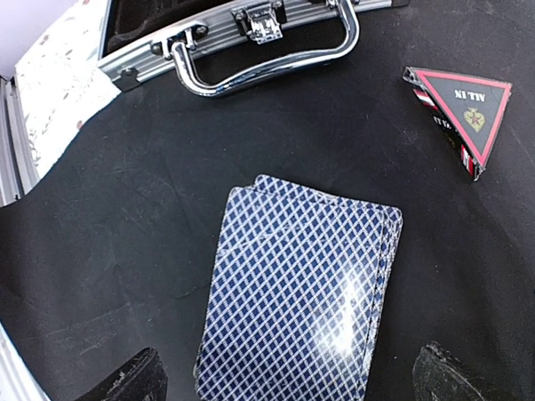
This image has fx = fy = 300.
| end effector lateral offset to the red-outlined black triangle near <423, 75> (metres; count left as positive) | -0.071 |
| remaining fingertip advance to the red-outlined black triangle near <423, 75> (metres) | 0.092 |
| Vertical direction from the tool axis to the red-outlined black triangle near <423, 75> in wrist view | up |
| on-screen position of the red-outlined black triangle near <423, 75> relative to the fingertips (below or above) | above |
